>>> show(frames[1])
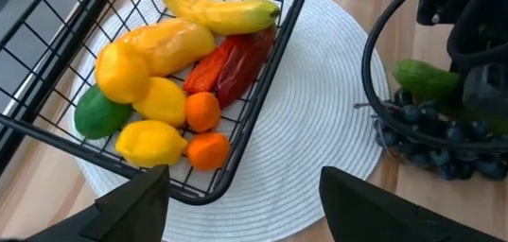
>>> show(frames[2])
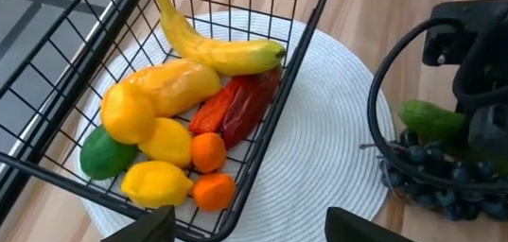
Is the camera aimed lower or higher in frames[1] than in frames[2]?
Lower
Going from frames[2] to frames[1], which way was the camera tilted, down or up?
Down
